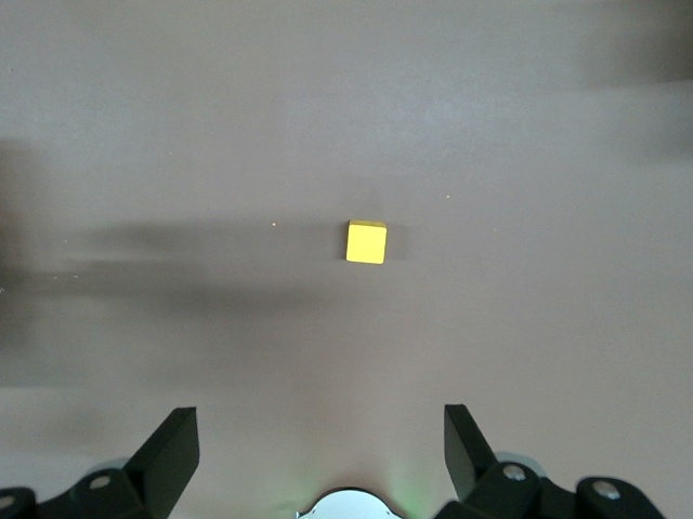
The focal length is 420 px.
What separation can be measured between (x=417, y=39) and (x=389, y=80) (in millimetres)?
60

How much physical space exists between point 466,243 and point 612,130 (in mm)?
240

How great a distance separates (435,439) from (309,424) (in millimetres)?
208

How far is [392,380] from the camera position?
65.5 centimetres

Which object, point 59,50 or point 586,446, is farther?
point 586,446

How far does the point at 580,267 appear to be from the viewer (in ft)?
1.963

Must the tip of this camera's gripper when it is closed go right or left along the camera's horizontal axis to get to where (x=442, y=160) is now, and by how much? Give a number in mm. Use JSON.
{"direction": "right", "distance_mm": 137}

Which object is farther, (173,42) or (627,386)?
(627,386)

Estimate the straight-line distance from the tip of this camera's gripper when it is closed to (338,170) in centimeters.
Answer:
45.4

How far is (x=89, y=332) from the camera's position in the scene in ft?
2.152

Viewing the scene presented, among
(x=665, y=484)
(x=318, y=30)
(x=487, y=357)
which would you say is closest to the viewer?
(x=318, y=30)

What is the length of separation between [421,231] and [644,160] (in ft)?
1.022

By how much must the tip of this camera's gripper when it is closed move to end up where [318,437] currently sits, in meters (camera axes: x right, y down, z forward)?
(-0.039, 0.231, 0.523)

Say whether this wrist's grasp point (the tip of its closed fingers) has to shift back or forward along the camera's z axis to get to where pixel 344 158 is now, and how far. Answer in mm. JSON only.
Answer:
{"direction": "forward", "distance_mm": 410}

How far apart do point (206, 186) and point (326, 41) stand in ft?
0.832

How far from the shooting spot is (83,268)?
62.9 centimetres

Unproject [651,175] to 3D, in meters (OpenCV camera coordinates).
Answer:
(0.409, -0.116, 0.562)

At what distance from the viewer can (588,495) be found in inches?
3.72

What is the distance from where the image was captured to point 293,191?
0.588m

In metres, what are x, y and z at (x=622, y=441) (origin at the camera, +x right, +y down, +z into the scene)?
(0.438, 0.291, 0.667)

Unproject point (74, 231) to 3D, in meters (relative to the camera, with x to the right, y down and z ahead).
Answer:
(-0.407, -0.043, 0.615)

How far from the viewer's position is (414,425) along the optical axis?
674mm

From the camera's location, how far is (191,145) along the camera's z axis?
0.577m

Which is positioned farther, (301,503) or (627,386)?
(301,503)

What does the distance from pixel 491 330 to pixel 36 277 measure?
69.7cm

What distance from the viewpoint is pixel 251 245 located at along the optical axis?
2.001 ft

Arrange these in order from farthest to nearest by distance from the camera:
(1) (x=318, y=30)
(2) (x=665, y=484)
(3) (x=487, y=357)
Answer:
(2) (x=665, y=484) > (3) (x=487, y=357) > (1) (x=318, y=30)
